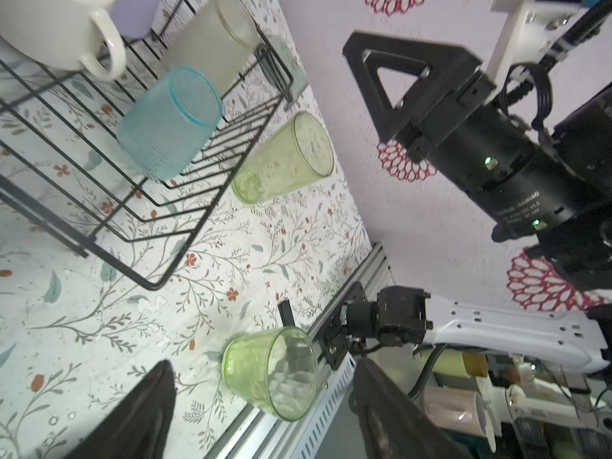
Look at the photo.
(1) In the camera image, if the gripper moves a little to the right, is it moving toward or away from the lilac tumbler seen at [130, 18]?
Solution: away from
(2) As the camera sees it, on which side, right or left, is the green tumbler seen at [260, 370] free to be touched without a sideways swipe also catching the teal tumbler seen at [168, 125]?
Solution: right
(3) As a shutter curtain closes across the frame starting from the left, which is hidden last, the white mug or the green tumbler seen at [260, 370]?
Solution: the green tumbler
(4) If y increases upward from the bottom of the image, is the y of the white mug minus the y of the teal tumbler seen at [168, 125] negative or positive?
Solution: positive
(5) A curtain is raised over the photo from its bottom edge. Which of the green tumbler seen at [260, 370] or the white mug gets covered first?
Solution: the green tumbler
(6) Which side of the lilac tumbler seen at [130, 18] would you tap to send it away from the middle of the picture, right or left?
Solution: right
